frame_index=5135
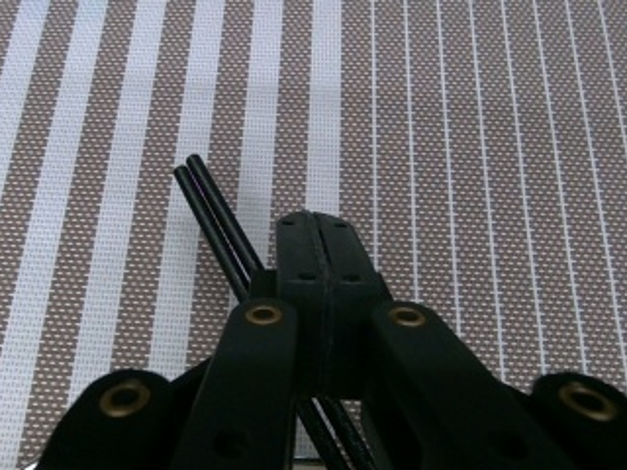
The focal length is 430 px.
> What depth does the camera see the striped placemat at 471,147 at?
0.154 m
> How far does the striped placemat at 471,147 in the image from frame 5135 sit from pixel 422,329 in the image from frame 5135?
0.102 m
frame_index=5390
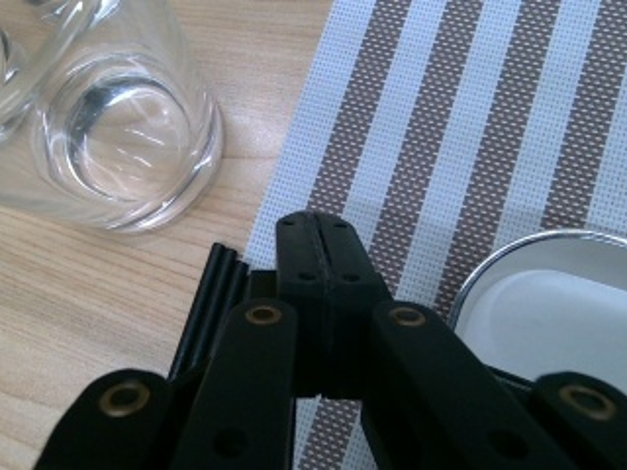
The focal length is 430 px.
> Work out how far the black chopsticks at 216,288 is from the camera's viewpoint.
0.131 m
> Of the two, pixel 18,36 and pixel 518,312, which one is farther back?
Pixel 18,36
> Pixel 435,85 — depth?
0.141 m
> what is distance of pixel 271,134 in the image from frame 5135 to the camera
0.148 m
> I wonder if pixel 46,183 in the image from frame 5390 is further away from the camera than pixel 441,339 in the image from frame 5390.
Yes
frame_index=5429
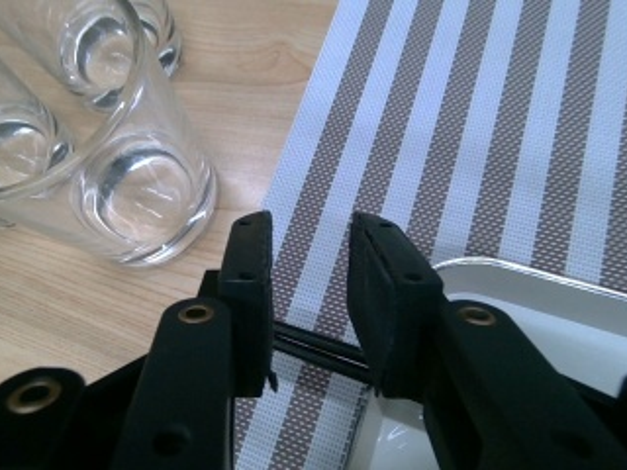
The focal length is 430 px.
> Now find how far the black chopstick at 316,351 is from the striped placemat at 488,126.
0.118 m
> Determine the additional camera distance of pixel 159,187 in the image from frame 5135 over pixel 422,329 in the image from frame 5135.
0.068 m
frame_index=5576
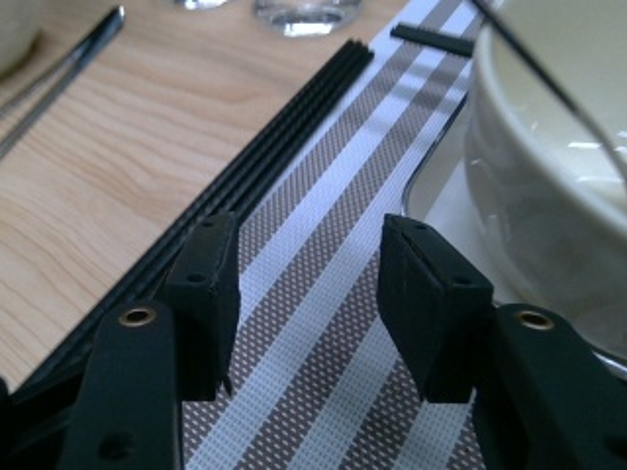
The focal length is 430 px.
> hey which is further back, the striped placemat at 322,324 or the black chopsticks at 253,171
The black chopsticks
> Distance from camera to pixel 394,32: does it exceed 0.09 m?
Yes
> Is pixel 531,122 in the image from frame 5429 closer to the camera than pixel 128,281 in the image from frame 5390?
No
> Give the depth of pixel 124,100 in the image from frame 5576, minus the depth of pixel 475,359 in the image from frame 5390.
0.137 m
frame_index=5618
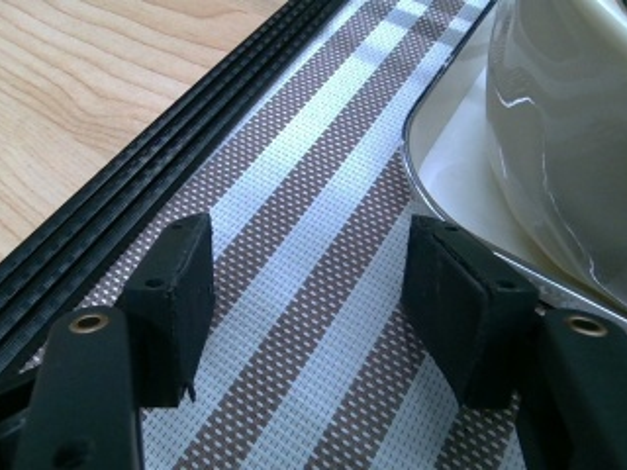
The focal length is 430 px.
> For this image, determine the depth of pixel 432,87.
0.122 m
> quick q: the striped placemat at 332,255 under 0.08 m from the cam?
No
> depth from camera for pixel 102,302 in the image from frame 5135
0.128 m
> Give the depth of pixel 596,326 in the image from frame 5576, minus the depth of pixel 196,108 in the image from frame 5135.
-0.048 m
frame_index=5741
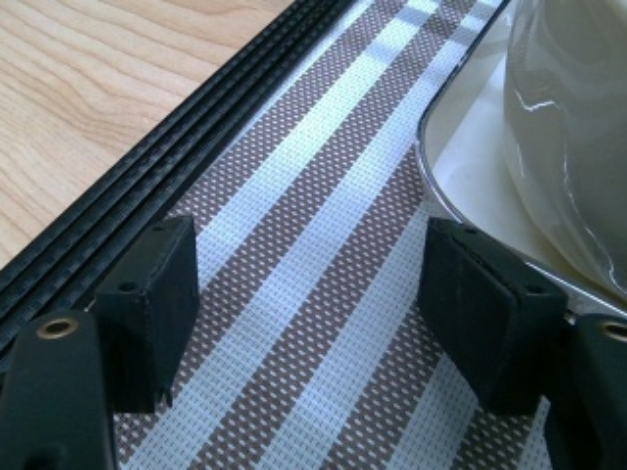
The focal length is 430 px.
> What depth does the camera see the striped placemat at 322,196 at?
0.124 m
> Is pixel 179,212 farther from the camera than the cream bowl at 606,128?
Yes
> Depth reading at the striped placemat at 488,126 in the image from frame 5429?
0.182 m
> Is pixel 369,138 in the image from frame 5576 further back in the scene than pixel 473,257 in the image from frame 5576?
Yes
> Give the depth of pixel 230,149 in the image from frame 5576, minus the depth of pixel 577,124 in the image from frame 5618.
0.110 m
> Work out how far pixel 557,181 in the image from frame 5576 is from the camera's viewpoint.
0.079 m
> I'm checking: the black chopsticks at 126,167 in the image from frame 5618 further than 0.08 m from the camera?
Yes
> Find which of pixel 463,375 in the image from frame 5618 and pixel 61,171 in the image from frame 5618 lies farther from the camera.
Pixel 61,171 in the image from frame 5618
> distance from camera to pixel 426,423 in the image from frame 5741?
0.096 m
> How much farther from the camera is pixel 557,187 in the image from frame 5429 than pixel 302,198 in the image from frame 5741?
0.048 m
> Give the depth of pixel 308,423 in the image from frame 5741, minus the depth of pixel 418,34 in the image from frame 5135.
-0.072 m
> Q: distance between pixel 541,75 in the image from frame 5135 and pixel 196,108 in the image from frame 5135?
0.128 m
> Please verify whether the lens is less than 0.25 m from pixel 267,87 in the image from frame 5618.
Yes
